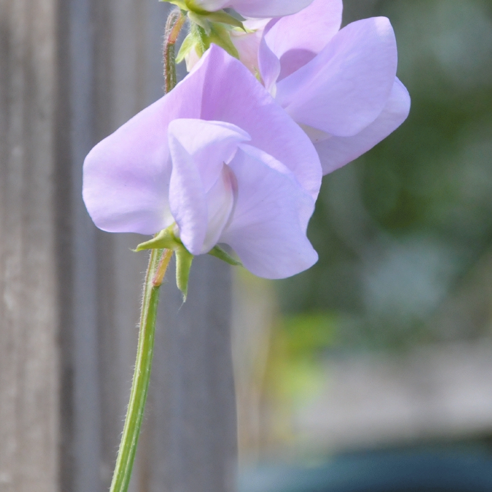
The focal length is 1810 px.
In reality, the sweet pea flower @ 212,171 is 34 mm wide.
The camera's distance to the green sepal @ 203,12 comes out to 301 mm.
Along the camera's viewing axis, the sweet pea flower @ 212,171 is 278 mm out.
